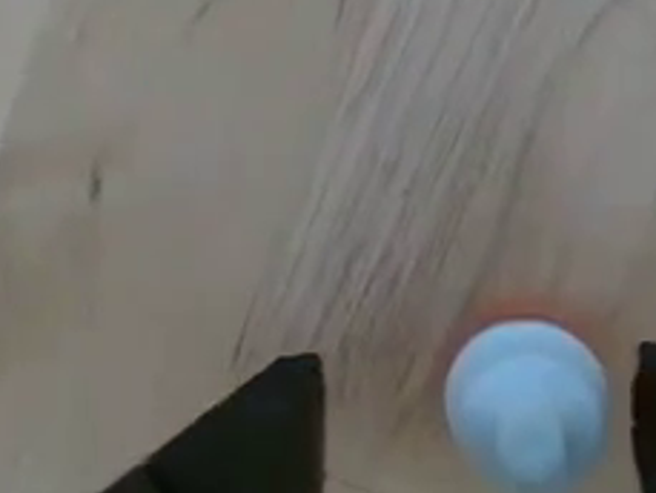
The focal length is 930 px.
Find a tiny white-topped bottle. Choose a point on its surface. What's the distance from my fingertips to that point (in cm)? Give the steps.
Where the fingertips would meet: at (472, 373), depth ≈ 11.0 cm
Tiny white-topped bottle: at (528, 385), depth ≈ 8.5 cm
Forward = object depth - fingertip depth = 8.5 - 11.0 = -2.5 cm
Right of the fingertips ≈ 0.3 cm
Down from the fingertips ≈ -0.3 cm
Straight-line distance = √(forward² + right² + down²) = √((-2.5)² + 0.3² + (-0.3)²) = 2.5 cm
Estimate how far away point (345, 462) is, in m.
0.132
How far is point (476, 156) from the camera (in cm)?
13.0
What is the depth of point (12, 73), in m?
0.139
